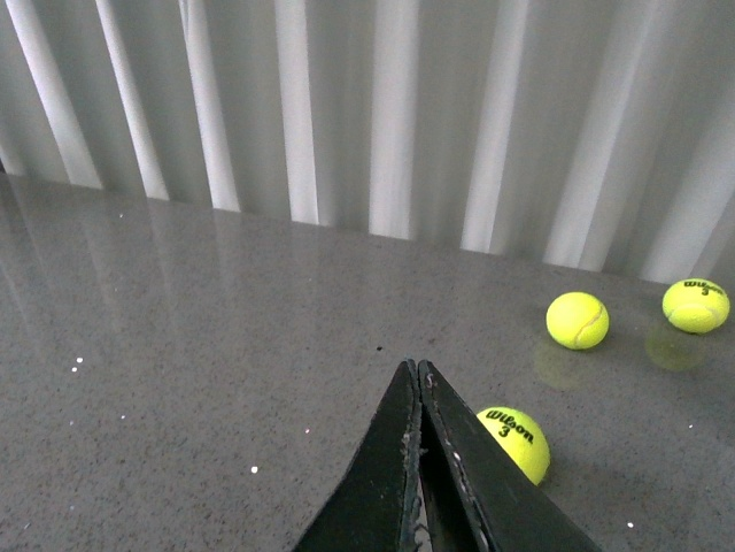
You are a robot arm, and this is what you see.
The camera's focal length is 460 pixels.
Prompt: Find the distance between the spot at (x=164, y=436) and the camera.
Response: 41.2 cm

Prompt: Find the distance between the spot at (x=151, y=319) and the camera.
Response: 55.9 cm

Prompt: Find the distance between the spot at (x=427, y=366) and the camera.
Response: 9.4 cm

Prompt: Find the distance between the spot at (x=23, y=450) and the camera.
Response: 39.5 cm

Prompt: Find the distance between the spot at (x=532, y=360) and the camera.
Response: 51.6 cm

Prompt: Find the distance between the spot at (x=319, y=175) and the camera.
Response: 74.5 cm

